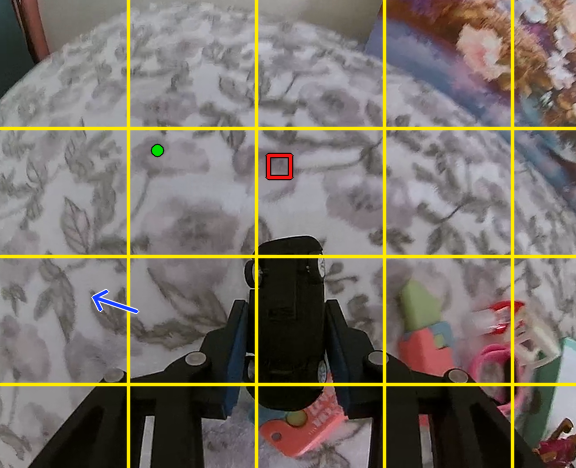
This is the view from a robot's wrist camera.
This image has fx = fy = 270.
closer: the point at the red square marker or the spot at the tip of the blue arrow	spot at the tip of the blue arrow
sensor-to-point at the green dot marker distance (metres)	0.196
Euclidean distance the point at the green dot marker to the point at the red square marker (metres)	0.102
